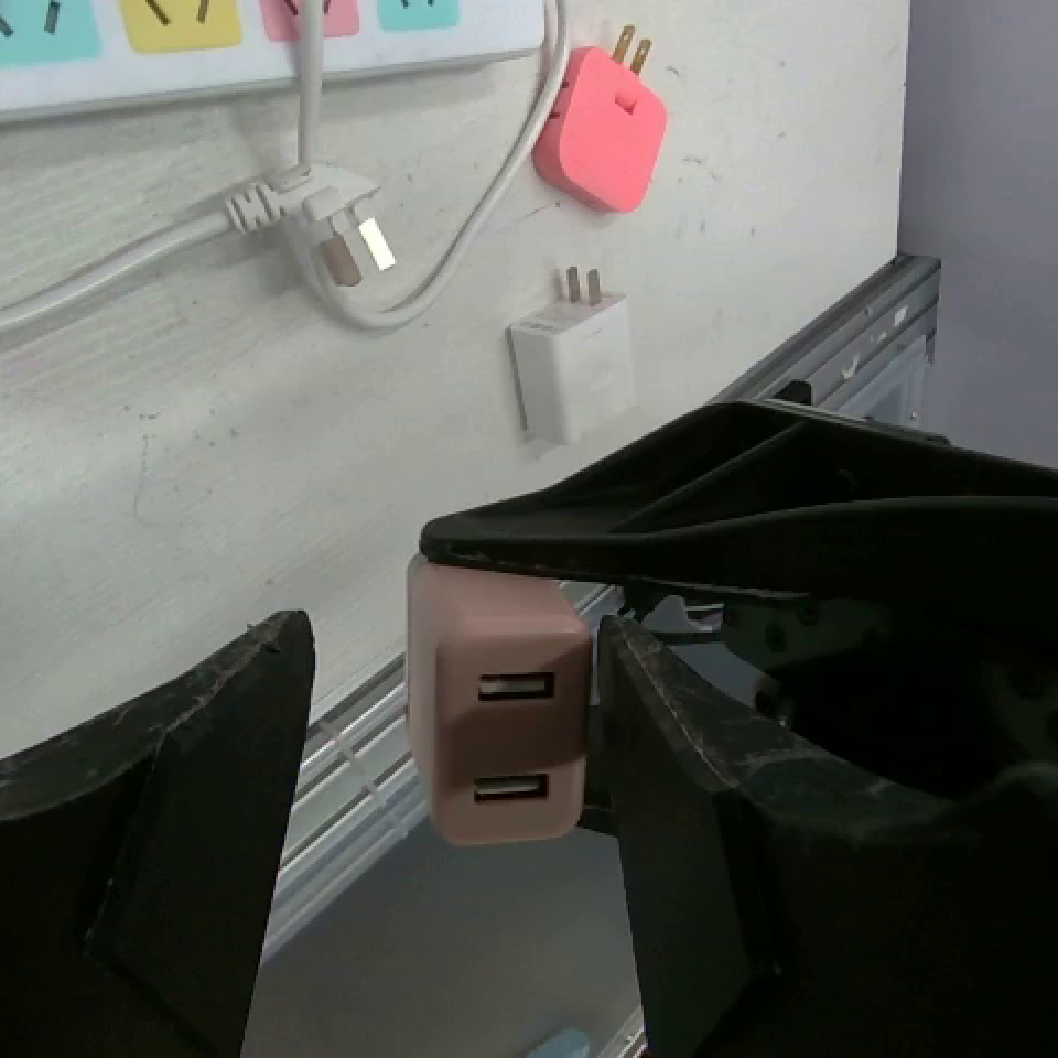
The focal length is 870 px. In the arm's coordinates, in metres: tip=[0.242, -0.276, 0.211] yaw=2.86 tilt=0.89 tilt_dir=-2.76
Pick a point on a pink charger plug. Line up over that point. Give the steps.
Pink charger plug: at (600, 142)
Spot straight below the gripper: (452, 634)
Gap right in the picture: about 0.240 m
Gap up in the picture: about 0.091 m
Picture right, in the arm's axes = (cos(yaw), sin(yaw)) = (cos(2.86), sin(2.86)) = (-0.961, 0.278)
Picture up, in the arm's axes = (-sin(yaw), cos(yaw)) = (-0.278, -0.961)
Move = gap right * picture right + gap up * picture up = 0.240 * (-0.961, 0.278) + 0.091 * (-0.278, -0.961) = (-0.256, -0.021) m
Target = tip + move = (0.242, -0.276) + (-0.256, -0.021) = (-0.014, -0.297) m
Distance to move = sqrt((-0.256)^2 + (-0.021)^2) = 0.257 m
Already lined up (within 0.02 m)? 0.257 >= 0.02, so no
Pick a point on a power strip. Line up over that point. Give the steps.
Power strip: at (51, 56)
Spot straight below the gripper: (452, 634)
Gap right in the picture: about 0.006 m (as if seen from straight overhead; perspective puts the point's pixel left of the landing spot)
Gap up in the picture: about 0.105 m
Picture right, in the arm's axes = (cos(yaw), sin(yaw)) = (cos(2.86), sin(2.86)) = (-0.961, 0.278)
Picture up, in the arm's axes = (-sin(yaw), cos(yaw)) = (-0.278, -0.961)
Move = gap right * picture right + gap up * picture up = 0.006 * (-0.961, 0.278) + 0.105 * (-0.278, -0.961) = (-0.035, -0.099) m
Target = tip + move = (0.242, -0.276) + (-0.035, -0.099) = (0.207, -0.375) m
Distance to move = sqrt((-0.035)^2 + (-0.099)^2) = 0.105 m
Already lined up (within 0.02 m)? 0.105 >= 0.02, so no
